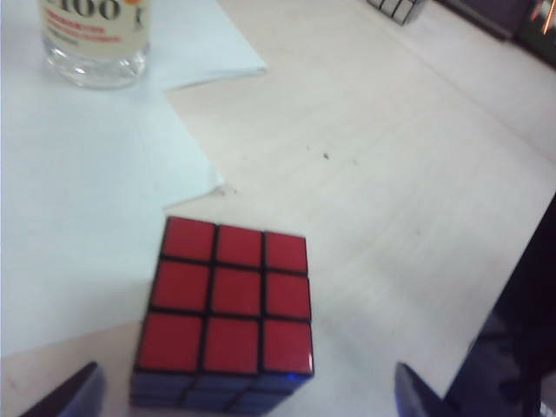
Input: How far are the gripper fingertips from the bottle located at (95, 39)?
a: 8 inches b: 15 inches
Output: a
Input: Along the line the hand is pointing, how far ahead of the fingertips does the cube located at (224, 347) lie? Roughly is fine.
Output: 1 inch.
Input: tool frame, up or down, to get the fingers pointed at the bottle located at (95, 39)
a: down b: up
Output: b
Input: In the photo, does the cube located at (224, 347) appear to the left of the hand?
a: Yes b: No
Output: a
